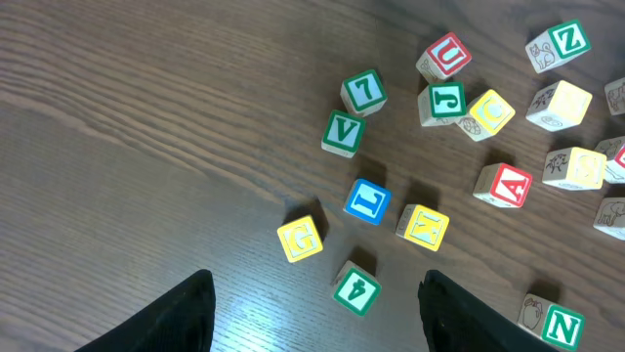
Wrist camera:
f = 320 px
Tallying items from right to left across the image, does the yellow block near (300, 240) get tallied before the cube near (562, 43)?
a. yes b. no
b
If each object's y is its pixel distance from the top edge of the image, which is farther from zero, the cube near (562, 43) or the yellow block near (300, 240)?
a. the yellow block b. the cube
a
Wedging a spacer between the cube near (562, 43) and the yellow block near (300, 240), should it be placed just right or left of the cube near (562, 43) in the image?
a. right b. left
b
